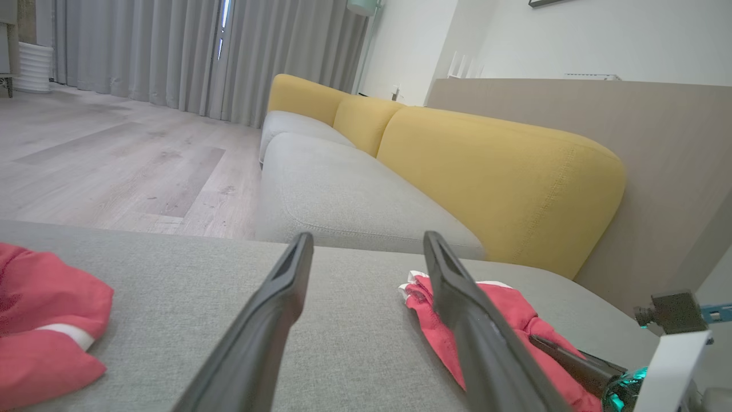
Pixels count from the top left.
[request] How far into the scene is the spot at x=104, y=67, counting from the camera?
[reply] 259.5 cm
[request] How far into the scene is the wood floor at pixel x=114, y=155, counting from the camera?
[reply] 138.9 cm
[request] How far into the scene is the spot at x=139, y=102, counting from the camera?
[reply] 277.4 cm
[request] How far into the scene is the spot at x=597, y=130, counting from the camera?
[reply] 87.3 cm
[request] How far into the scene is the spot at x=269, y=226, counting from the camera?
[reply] 61.5 cm
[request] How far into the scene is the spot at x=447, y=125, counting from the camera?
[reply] 110.9 cm
